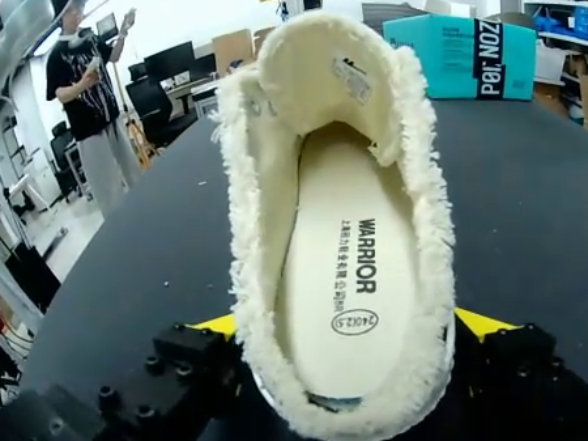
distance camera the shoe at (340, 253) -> ~4.6 inches
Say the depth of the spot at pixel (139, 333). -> ~5.5 inches
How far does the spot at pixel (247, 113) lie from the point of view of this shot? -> ~4.1 inches
